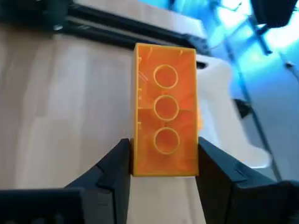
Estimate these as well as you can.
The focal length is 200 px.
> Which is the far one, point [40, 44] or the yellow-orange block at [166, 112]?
point [40, 44]
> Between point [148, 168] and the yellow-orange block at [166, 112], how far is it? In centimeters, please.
~2.7 cm
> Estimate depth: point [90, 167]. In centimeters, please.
~26.7 cm
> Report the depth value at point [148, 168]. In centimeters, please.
~9.1 cm
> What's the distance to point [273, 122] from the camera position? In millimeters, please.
~2006 mm
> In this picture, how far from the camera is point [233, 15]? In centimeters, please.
~288.2 cm
